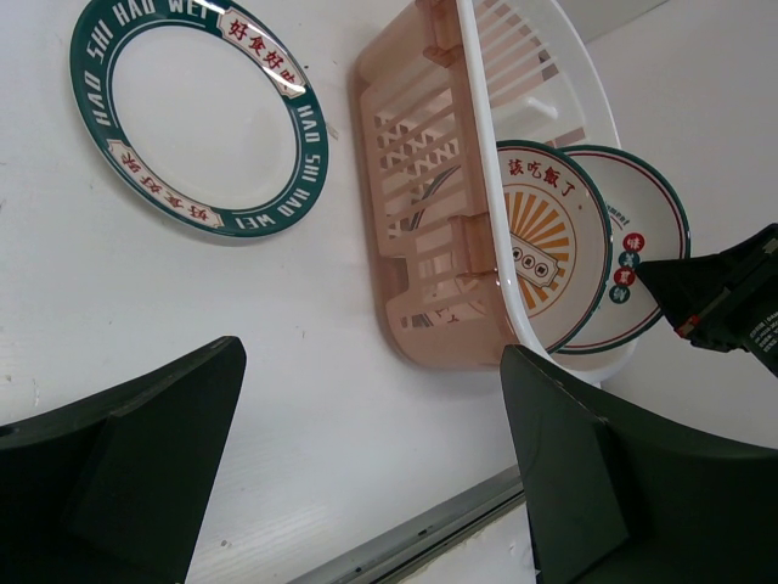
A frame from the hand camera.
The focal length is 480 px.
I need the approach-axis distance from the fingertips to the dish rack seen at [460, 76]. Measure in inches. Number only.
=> 11.1
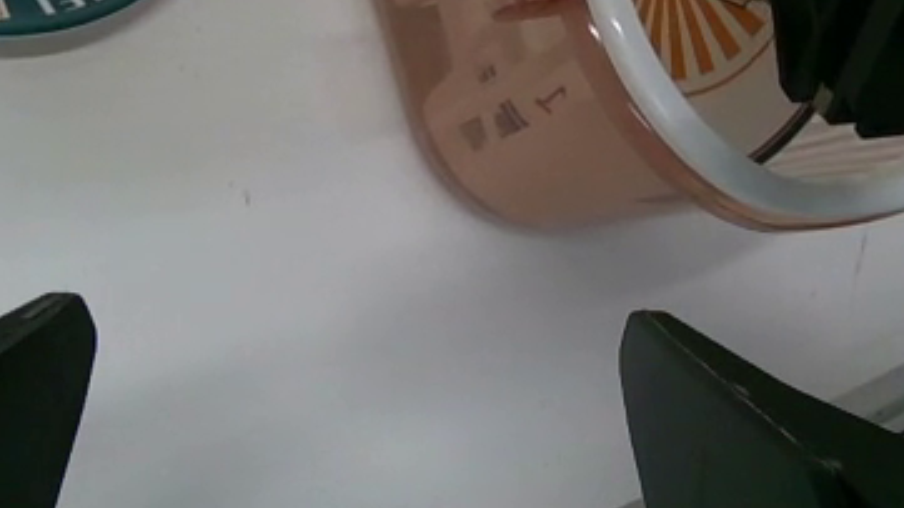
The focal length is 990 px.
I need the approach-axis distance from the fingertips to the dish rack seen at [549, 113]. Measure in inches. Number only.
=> 6.8
